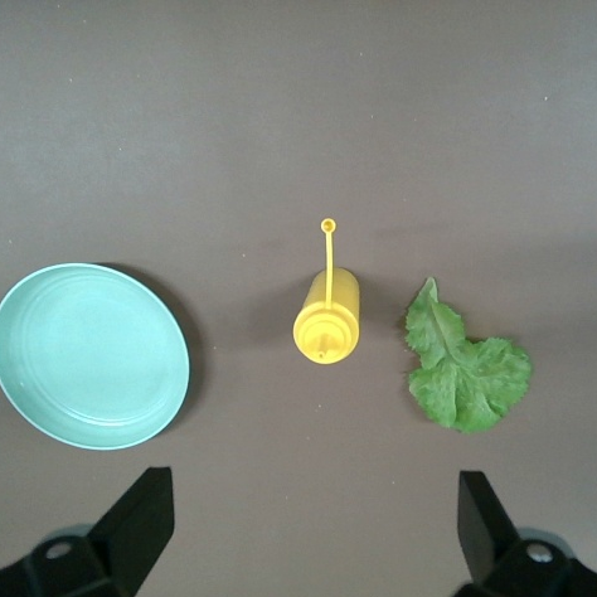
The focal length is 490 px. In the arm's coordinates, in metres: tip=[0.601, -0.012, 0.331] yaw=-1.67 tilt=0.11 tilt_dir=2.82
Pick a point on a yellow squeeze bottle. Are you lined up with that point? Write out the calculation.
Yellow squeeze bottle: at (328, 321)
Spot straight below the gripper: (339, 334)
Error right in the image ≈ -0.008 m
Error up in the image ≈ 0.008 m
Image right, in the arm's axes = (cos(yaw), sin(yaw)) = (cos(-1.67), sin(-1.67)) = (-0.099, -0.995)
Image up, in the arm's axes = (-sin(yaw), cos(yaw)) = (0.995, -0.099)
Move = error right × image right + error up × image up = -0.008 × (-0.099, -0.995) + 0.008 × (0.995, -0.099) = (0.009, 0.007) m
Target = tip + move = (0.601, -0.012) + (0.009, 0.007) = (0.610, -0.005) m
Length of the move = √(0.009² + 0.007²) = 0.011 m
Lined up (within 0.02 m)? 0.011 < 0.02, so yes
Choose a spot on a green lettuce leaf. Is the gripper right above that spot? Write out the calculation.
Green lettuce leaf: at (467, 383)
Spot straight below the gripper: (339, 334)
Error right in the image ≈ 0.124 m
Error up in the image ≈ -0.095 m
Image right, in the arm's axes = (cos(yaw), sin(yaw)) = (cos(-1.67), sin(-1.67)) = (-0.099, -0.995)
Image up, in the arm's axes = (-sin(yaw), cos(yaw)) = (0.995, -0.099)
Move = error right × image right + error up × image up = 0.124 × (-0.099, -0.995) + (-0.095) × (0.995, -0.099) = (-0.107, -0.114) m
Target = tip + move = (0.601, -0.012) + (-0.107, -0.114) = (0.494, -0.126) m
Length of the move = √((-0.107)² + (-0.114)²) = 0.156 m
Lined up (within 0.02 m)? 0.156 ≥ 0.02, so no
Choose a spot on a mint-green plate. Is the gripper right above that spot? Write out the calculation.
Mint-green plate: at (90, 355)
Spot straight below the gripper: (339, 334)
Error right in the image ≈ -0.265 m
Error up in the image ≈ -0.064 m
Image right, in the arm's axes = (cos(yaw), sin(yaw)) = (cos(-1.67), sin(-1.67)) = (-0.099, -0.995)
Image up, in the arm's axes = (-sin(yaw), cos(yaw)) = (0.995, -0.099)
Move = error right × image right + error up × image up = -0.265 × (-0.099, -0.995) + (-0.064) × (0.995, -0.099) = (-0.037, 0.270) m
Target = tip + move = (0.601, -0.012) + (-0.037, 0.270) = (0.564, 0.258) m
Length of the move = √((-0.037)² + 0.270²) = 0.273 m
Lined up (within 0.02 m)? 0.273 ≥ 0.02, so no
